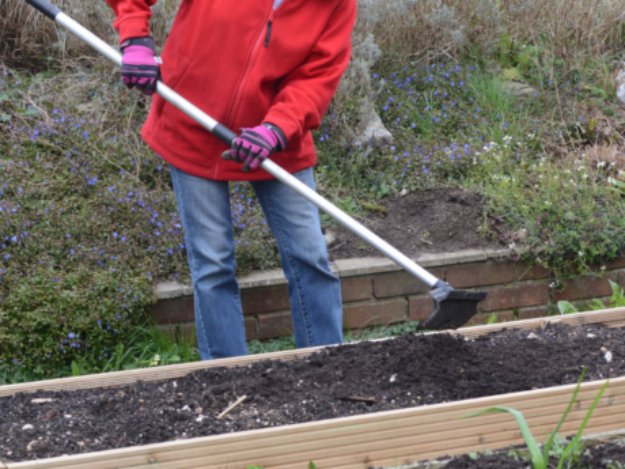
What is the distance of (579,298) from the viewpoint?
4.29m

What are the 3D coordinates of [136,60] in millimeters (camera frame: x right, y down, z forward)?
(-560, -553, 3053)

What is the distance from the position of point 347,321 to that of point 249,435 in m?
1.63

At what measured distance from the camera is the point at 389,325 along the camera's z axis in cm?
404

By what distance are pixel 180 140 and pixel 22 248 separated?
89cm

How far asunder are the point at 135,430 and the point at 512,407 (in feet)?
3.24

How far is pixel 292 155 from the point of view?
330cm

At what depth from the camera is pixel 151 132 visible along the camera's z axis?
330 cm

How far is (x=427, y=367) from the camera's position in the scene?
9.68 ft

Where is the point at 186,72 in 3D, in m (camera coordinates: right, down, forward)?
(-0.41, -0.53, 3.17)

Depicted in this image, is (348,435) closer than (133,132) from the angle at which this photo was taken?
Yes

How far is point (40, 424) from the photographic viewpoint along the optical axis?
8.76 feet

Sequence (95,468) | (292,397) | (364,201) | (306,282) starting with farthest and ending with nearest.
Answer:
1. (364,201)
2. (306,282)
3. (292,397)
4. (95,468)

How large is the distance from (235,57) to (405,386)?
1158 mm

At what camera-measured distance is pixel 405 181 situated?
177 inches

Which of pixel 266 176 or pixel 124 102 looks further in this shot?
pixel 124 102

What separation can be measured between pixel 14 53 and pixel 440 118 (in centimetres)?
222

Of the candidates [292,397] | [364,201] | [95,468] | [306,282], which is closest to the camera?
[95,468]

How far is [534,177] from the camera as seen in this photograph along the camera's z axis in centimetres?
452

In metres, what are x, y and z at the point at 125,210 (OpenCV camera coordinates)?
(-0.76, -0.10, 3.94)

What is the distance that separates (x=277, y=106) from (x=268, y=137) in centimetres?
15

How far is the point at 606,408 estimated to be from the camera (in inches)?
103

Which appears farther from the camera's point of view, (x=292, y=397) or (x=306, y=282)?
(x=306, y=282)
